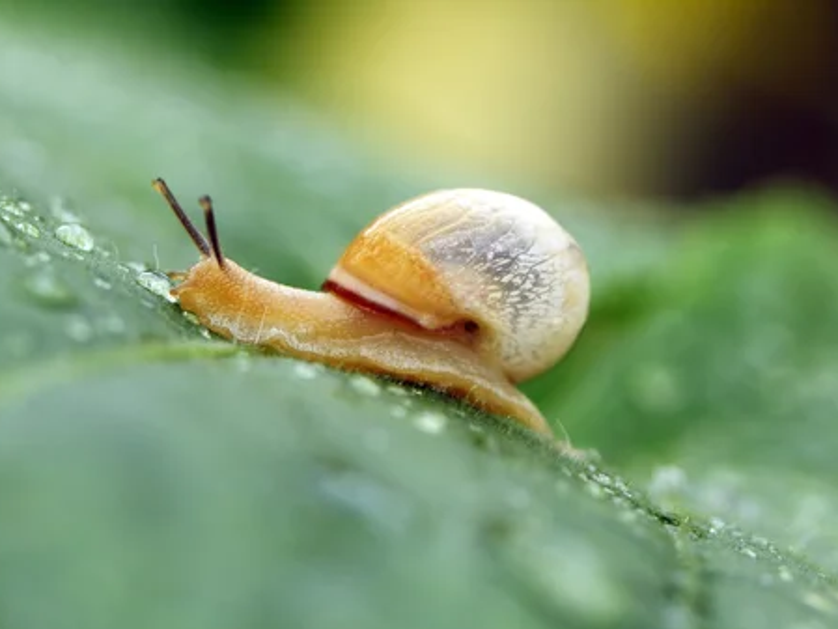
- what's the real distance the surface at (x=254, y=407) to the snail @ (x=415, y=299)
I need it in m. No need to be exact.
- 0.02 metres
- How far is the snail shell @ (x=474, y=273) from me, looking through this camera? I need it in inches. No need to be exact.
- 3 inches
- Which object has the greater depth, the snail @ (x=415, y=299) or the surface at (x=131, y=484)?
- the snail @ (x=415, y=299)
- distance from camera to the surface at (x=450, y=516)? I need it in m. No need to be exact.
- 0.06 metres
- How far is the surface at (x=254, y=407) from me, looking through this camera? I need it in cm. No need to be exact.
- 6 centimetres
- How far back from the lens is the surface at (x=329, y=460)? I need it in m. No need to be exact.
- 0.06 metres
